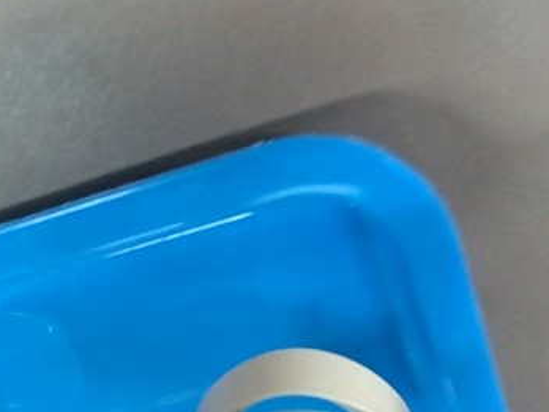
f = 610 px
1. Work out how far pixel column 298, row 212 is from the camera's viewpoint.
18.0 cm.
2. I'd like the distance from the camera to pixel column 434, row 235.
15.0 cm.
3. Quick one: depth of pixel column 524, row 63?
15.8 cm.
4. which one closer to camera, pixel column 433, row 68 or pixel column 8, row 202?
Pixel column 433, row 68.
5. Between pixel column 8, row 202 and pixel column 251, row 397, what's the distance?
10.7 cm.
6. Pixel column 251, row 397 — depth?
13.6 cm.
7. How far is pixel column 22, row 390 from me, looking through this camera?
22.5 cm.
